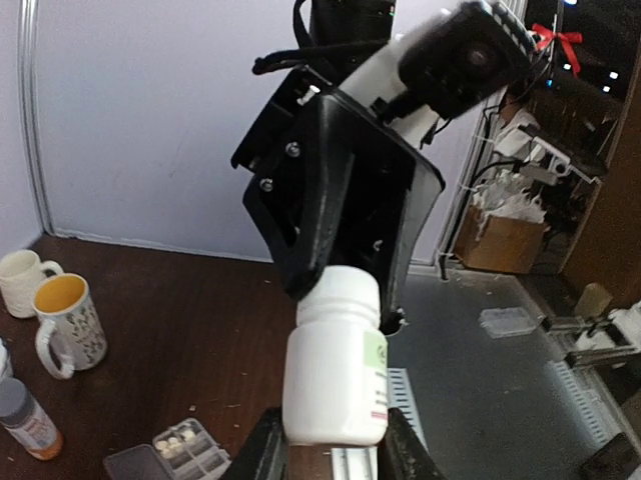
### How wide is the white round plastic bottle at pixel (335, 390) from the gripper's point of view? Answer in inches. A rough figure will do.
Approximately 1 inch

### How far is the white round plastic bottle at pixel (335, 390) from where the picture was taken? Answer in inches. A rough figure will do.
Approximately 3 inches

